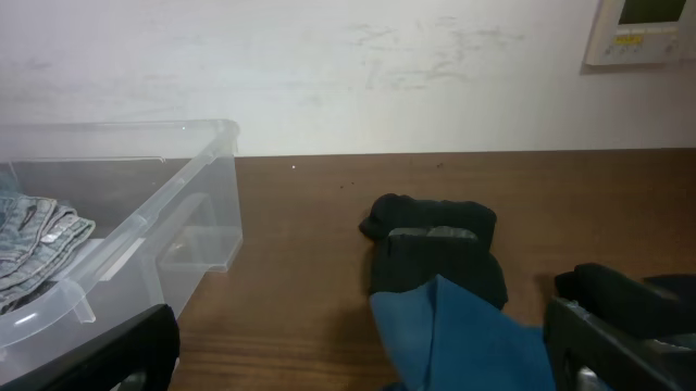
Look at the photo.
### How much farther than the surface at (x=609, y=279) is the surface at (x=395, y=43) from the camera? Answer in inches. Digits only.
10.1

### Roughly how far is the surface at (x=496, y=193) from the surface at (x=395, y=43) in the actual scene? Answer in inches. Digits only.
10.5

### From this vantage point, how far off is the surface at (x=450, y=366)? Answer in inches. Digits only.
7.5

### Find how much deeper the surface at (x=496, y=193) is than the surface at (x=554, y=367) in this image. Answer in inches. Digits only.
16.1

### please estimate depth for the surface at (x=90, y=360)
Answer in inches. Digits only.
2.5

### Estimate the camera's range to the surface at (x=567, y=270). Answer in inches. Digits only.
13.9

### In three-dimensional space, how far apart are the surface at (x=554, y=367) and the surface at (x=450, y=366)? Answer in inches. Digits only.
4.7

